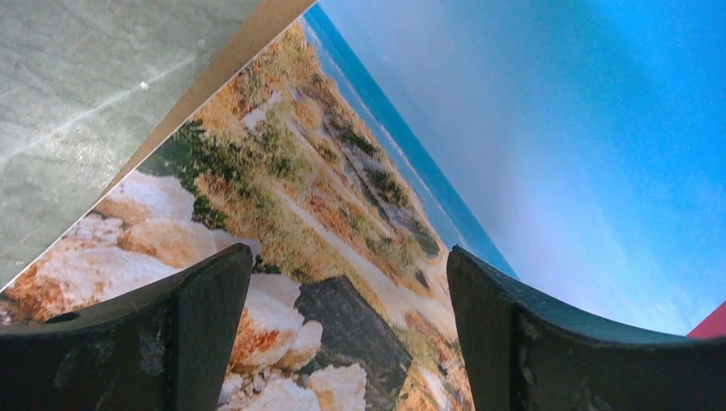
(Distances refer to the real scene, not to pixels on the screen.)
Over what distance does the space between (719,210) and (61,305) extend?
1.130 ft

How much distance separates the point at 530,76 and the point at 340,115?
86mm

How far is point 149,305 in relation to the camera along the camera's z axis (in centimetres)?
8.4

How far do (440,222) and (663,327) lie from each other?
190mm

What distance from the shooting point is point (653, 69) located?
0.18 m

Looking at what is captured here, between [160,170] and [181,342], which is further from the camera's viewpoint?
[160,170]

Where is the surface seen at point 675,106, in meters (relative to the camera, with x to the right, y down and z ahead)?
(0.160, -0.052, 0.187)

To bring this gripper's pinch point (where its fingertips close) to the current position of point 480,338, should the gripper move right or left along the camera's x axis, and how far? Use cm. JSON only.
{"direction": "right", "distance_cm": 4.1}

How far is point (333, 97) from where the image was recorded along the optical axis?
0.14 metres

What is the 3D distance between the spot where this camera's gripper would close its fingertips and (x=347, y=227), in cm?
1.8

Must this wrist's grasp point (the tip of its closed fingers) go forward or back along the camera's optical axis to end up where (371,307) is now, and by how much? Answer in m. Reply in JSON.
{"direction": "forward", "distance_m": 0.035}

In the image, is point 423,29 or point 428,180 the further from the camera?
point 428,180

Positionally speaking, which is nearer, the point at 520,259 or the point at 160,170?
the point at 160,170

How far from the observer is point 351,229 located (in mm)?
166

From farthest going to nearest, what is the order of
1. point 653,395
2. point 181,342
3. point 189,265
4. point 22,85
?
point 189,265
point 22,85
point 181,342
point 653,395

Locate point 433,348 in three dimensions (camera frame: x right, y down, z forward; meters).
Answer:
(0.040, 0.078, 0.204)

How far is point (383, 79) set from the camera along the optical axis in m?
0.15

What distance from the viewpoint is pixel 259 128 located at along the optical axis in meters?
0.14

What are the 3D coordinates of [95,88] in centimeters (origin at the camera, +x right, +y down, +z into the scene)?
(-9.2, -4.1, 12.6)

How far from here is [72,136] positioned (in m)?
0.13

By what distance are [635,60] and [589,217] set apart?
0.259ft

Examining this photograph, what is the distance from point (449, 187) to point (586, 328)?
0.351ft

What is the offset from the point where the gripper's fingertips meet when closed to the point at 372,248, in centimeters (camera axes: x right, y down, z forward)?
(1.1, 0.2, 2.3)

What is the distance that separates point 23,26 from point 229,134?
6.8cm

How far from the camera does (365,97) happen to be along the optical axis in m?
0.15

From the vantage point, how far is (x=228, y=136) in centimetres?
14.0

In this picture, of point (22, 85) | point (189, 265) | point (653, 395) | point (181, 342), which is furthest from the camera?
point (189, 265)
